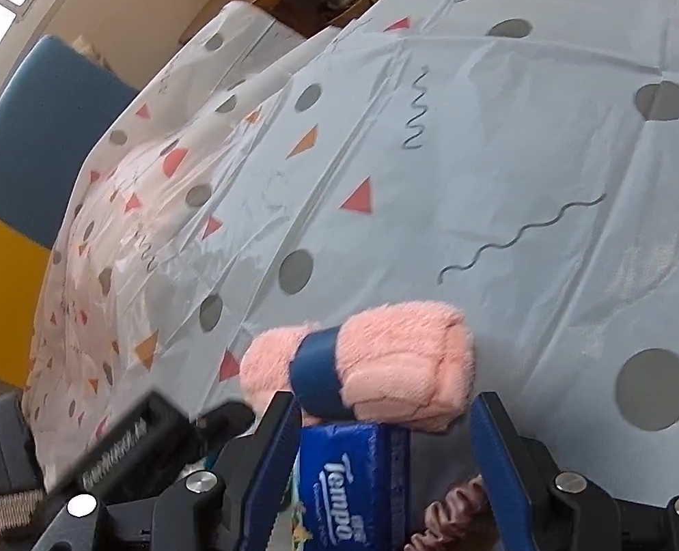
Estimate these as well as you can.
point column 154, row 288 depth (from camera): 35.6 cm
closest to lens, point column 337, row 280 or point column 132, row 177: point column 337, row 280
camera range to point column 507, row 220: 18.5 cm
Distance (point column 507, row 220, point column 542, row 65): 10.4 cm
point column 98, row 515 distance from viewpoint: 6.2 cm
